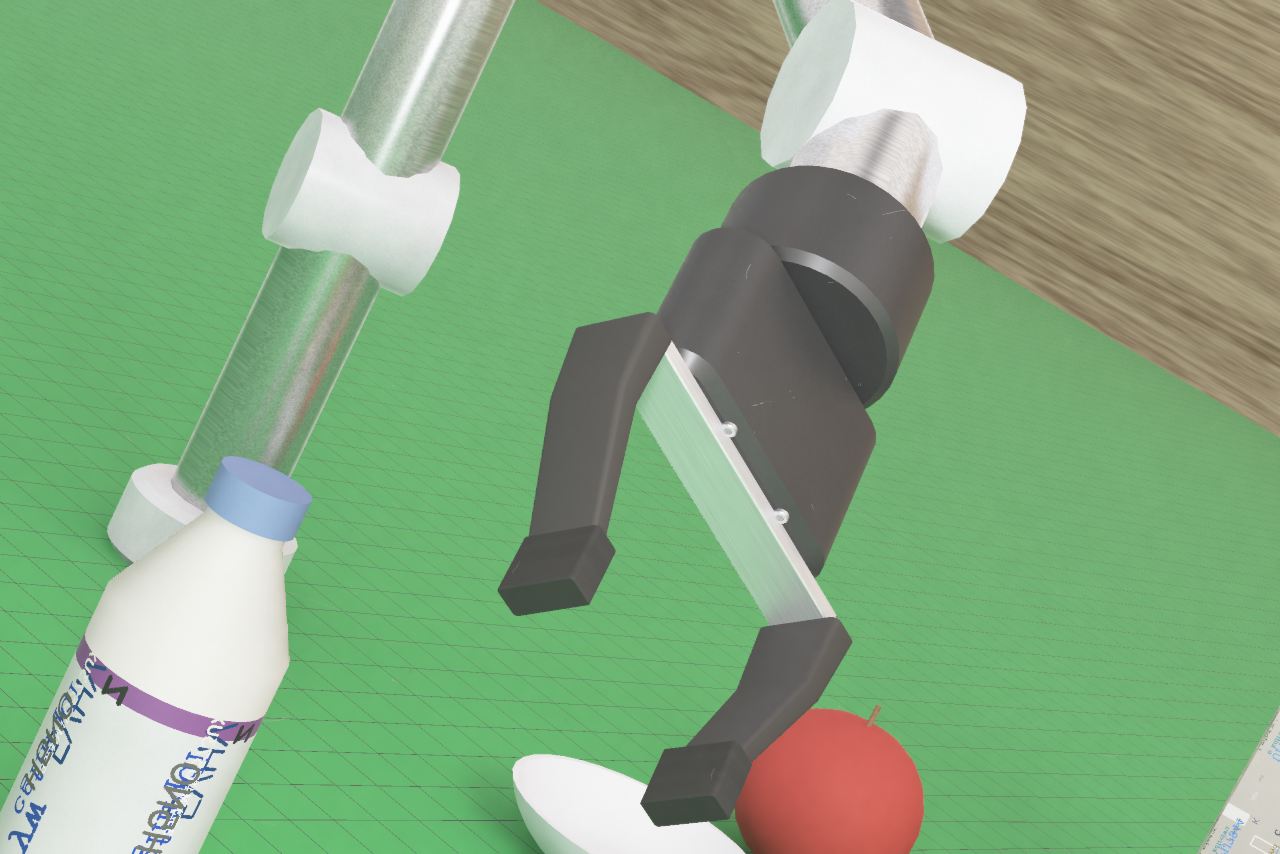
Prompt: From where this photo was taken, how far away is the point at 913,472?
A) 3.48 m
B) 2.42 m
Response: B

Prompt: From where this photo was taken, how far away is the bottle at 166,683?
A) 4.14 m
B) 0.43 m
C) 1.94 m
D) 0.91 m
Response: D

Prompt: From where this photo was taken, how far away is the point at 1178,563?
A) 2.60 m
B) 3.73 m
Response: A

